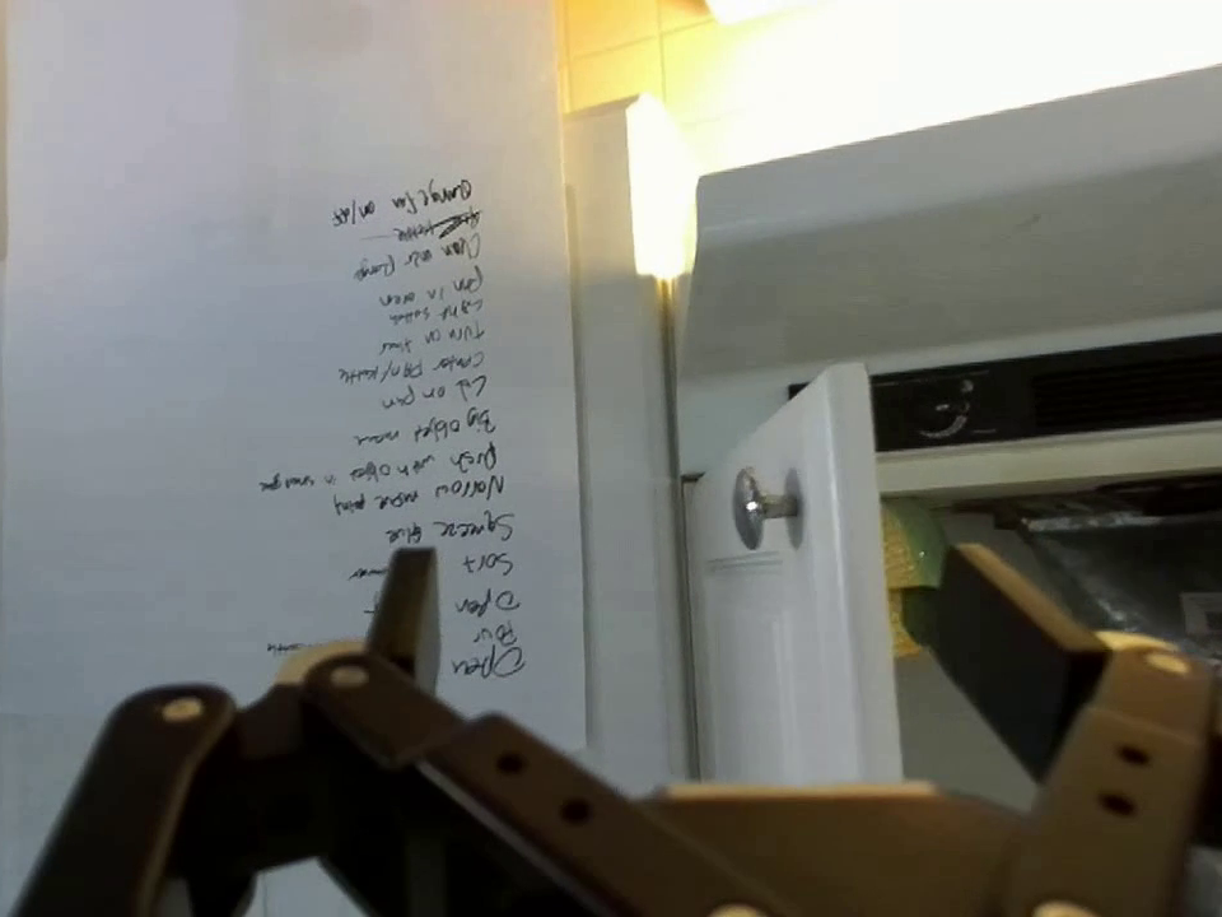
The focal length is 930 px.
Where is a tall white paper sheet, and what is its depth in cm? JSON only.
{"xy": [206, 446], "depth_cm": 85.2}
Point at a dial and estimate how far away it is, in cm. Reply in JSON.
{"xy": [945, 406], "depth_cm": 60.0}
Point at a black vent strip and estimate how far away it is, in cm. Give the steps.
Location: (1134, 389)
Endpoints: (1097, 349), (1107, 431)
Apparent span = √((1107 − 1097)² + (431 − 349)²) = 83 px
Actual span ≈ 5.0 cm
Depth = focal length × actual span ÷ apparent span = 930 × 5.0 ÷ 83 = 56.0 cm
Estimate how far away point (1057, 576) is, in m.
0.770
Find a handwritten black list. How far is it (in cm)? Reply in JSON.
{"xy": [421, 420], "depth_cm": 76.2}
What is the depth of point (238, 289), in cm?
84.5
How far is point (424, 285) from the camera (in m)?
0.768
